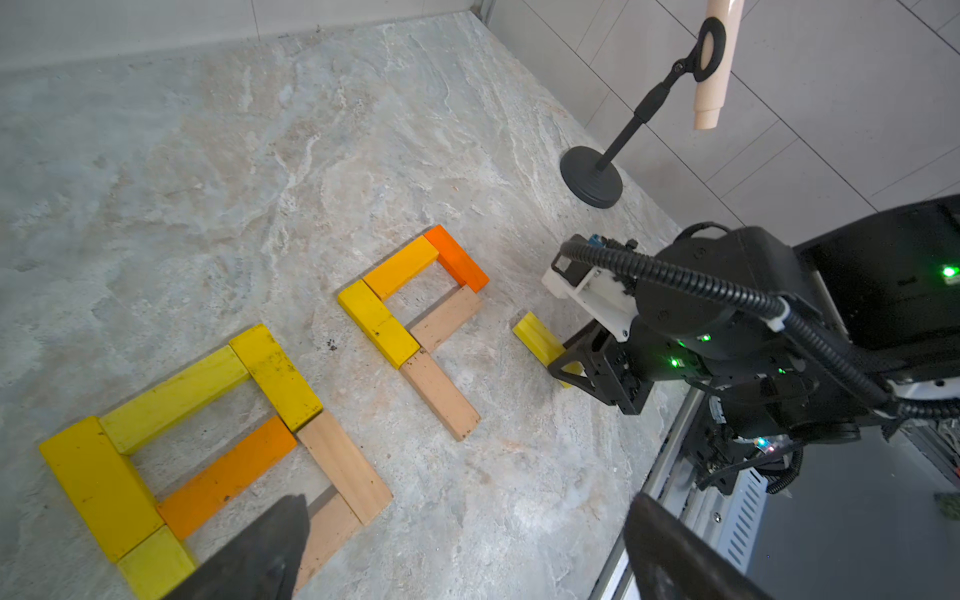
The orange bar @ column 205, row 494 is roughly 2.8cm across.
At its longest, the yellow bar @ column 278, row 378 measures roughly 8.9cm.
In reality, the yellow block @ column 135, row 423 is 3.2cm wide.
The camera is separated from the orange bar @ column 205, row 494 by 23.4cm.
